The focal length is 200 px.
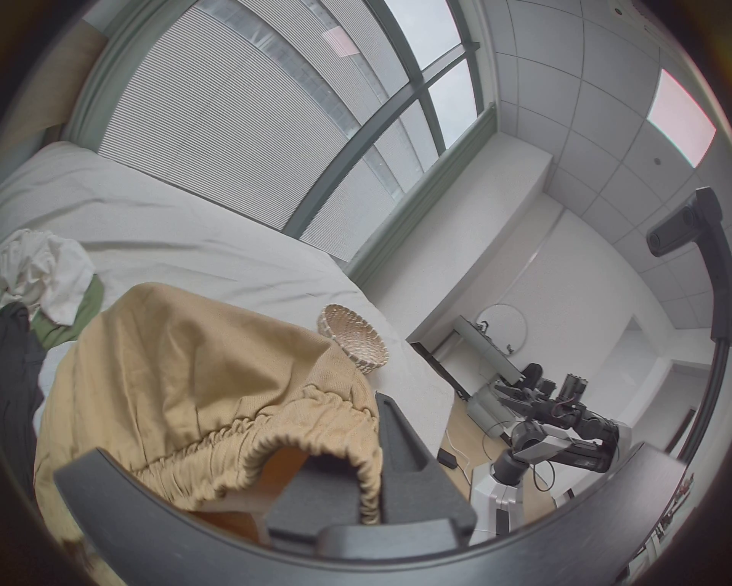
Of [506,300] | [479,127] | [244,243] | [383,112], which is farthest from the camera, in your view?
[506,300]

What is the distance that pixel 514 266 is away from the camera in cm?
217.4

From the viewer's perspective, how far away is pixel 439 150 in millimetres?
1742

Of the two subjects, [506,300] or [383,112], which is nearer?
[383,112]

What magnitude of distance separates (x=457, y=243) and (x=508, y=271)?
0.966 metres

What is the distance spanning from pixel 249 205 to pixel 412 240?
164.0cm

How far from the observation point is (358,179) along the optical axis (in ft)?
4.688

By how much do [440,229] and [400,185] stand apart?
0.642 meters

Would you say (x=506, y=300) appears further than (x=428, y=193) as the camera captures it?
Yes

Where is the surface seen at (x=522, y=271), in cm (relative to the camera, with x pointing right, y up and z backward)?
(203.7, 28.2, -212.5)

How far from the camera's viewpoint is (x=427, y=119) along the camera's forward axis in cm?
138.2

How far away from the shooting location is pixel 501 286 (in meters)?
2.238

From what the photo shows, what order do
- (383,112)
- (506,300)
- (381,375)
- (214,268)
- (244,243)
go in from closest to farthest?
1. (214,268)
2. (381,375)
3. (244,243)
4. (383,112)
5. (506,300)

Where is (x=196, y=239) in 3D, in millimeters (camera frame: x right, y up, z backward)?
(-560, 179, -519)

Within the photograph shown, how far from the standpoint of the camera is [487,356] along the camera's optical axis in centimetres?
193.2

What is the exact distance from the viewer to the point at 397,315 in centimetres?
211.3

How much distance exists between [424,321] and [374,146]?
1.696m

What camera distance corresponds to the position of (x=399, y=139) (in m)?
1.376

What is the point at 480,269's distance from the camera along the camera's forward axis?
2.205 metres

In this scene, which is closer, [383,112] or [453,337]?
[383,112]

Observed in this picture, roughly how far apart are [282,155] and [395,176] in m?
1.008

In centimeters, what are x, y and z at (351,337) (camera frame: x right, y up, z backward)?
(-5.3, -17.2, -75.9)

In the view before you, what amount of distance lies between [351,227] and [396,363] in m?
1.291
